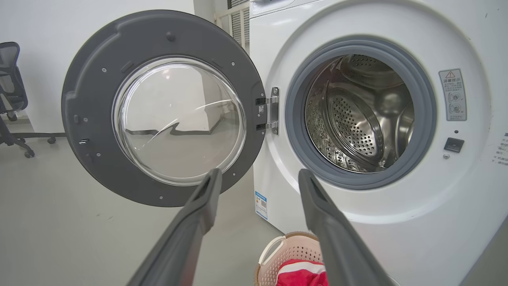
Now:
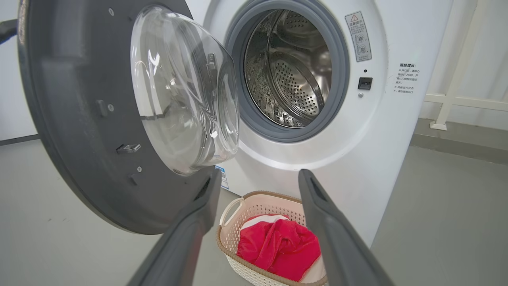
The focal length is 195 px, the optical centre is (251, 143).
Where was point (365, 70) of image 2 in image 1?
[456, 131]
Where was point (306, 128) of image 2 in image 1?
[370, 178]
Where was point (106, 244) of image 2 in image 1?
[142, 251]
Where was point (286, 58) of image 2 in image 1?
[346, 94]
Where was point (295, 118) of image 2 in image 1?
[348, 156]
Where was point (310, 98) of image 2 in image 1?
[368, 138]
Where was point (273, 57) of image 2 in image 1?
[332, 92]
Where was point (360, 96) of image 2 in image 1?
[445, 157]
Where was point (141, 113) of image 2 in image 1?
moved
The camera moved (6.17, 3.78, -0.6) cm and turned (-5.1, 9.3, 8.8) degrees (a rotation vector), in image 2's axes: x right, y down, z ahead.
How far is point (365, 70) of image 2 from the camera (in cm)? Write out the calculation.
In image 1: (456, 131)
Lens distortion: too large to triangulate
Depth by eye ~ 34.7 cm
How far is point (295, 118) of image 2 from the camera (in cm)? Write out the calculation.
In image 1: (348, 156)
Lens distortion: small
Corrected for the turn = (348, 156) rotated by (5.1, -9.3, -8.8) degrees = (311, 127)
Disparity in x = 311 - 295 = 16 px
Pixels from centre = 311 - 251 = 60 px
Depth = (focal length * move right - pixels from centre * move ahead) / disparity = (195 * 6.17 - 60 * (-0.6)) / 16 = (1203.15 - (-36)) / 16 = 1239.15 / 16 = 77.4 cm
